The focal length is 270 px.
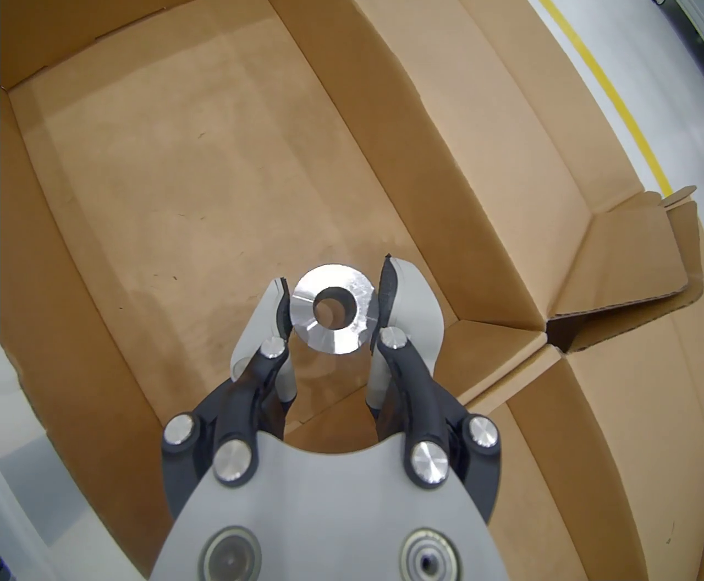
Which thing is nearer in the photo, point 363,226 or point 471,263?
point 471,263

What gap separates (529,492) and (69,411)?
0.295 meters

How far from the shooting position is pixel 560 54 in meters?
0.233

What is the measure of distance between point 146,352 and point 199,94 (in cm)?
17.5

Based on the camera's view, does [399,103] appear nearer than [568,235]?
Yes

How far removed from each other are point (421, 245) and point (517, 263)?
0.218ft

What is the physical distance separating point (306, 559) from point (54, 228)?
0.730 feet

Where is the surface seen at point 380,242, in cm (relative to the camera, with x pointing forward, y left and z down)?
(18.3, -2.7, -2.6)

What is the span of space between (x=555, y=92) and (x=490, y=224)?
235 mm

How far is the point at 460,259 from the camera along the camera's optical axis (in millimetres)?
153

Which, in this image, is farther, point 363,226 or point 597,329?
point 363,226

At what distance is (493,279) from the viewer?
13.8 cm

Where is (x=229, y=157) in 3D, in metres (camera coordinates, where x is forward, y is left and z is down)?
(0.176, 0.075, -0.082)

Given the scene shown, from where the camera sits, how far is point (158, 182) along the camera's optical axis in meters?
0.169

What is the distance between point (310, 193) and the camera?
18.0 centimetres

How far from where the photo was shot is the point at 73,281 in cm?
15.2

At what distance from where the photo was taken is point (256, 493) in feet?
0.172

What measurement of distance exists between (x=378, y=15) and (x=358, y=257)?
0.134 m

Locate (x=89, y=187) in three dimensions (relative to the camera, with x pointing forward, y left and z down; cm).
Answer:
(16.4, 16.3, -6.0)

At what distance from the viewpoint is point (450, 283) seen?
6.82 inches

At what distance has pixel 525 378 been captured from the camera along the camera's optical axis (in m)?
0.118

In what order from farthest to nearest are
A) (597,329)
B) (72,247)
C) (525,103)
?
(525,103), (72,247), (597,329)

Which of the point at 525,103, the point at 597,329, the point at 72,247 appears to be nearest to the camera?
the point at 597,329
